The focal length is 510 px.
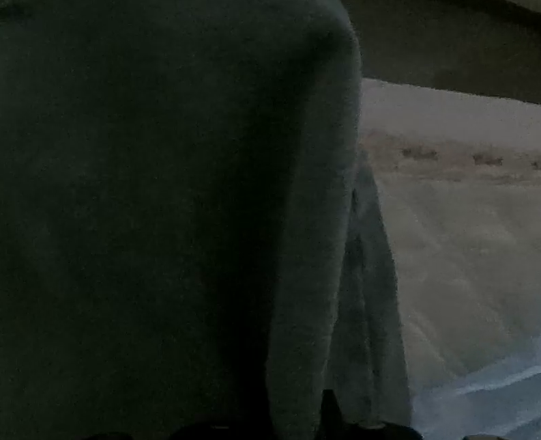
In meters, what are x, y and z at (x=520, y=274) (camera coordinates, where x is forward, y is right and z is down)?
(0.310, 0.165, 0.032)

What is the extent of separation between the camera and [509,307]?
305mm

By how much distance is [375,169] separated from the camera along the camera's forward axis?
11.08 inches

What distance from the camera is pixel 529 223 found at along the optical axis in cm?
31.8

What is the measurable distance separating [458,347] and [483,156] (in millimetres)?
122

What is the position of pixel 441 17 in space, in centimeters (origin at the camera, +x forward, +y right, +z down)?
(100.3, 35.9, -44.3)

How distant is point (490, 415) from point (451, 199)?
143 millimetres

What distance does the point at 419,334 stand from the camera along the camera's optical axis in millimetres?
274

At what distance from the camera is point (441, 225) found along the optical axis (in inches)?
11.40

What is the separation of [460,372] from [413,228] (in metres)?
0.09

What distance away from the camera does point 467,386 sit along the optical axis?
28.7 cm

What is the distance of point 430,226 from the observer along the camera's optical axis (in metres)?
0.29

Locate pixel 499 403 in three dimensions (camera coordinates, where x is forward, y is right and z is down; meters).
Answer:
(0.300, 0.152, 0.117)

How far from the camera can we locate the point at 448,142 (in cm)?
30.4

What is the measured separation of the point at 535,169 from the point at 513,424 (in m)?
0.18

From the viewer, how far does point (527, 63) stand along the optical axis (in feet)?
3.62
